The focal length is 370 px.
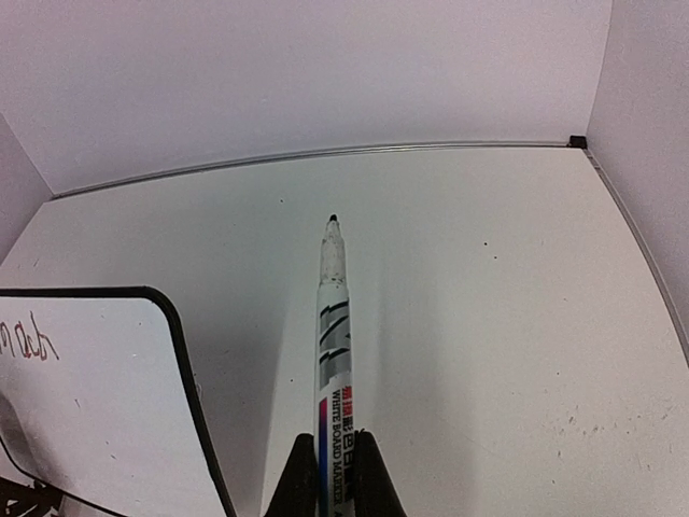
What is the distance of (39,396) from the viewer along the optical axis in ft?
0.73

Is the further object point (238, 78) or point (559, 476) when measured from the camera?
point (238, 78)

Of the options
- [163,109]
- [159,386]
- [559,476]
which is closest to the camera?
[159,386]

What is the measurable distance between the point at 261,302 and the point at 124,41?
47.9 cm

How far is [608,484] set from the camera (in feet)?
0.69

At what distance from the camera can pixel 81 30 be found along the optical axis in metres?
0.44

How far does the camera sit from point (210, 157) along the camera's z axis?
635 millimetres

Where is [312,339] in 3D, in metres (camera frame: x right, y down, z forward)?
(-0.024, 0.079, 0.357)

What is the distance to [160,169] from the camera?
2.168 feet

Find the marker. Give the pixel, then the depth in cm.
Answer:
(334,323), 10.4 cm

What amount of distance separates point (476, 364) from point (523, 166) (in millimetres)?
317

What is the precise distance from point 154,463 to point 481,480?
24.6 centimetres

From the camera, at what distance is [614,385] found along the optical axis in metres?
0.27

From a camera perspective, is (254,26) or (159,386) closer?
(159,386)

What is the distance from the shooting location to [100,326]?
192 millimetres

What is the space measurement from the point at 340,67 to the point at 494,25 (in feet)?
0.76

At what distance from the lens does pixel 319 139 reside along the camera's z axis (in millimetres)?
594

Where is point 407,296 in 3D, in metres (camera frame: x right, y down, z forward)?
(0.072, 0.038, 0.371)
